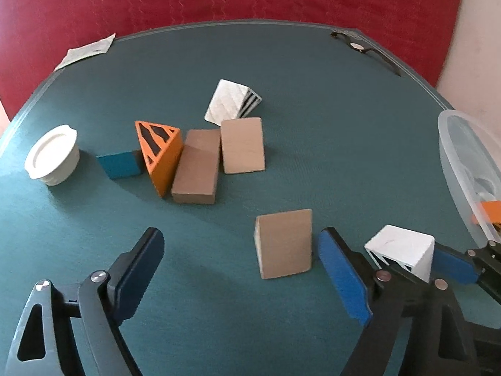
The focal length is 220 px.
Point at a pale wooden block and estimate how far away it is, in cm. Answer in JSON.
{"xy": [242, 136], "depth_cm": 15.8}
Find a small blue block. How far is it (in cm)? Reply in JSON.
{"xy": [123, 164], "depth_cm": 14.5}
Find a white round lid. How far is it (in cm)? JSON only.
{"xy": [55, 146], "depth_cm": 15.2}
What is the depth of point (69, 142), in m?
0.15
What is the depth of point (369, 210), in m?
0.14
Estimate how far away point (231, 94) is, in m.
0.19
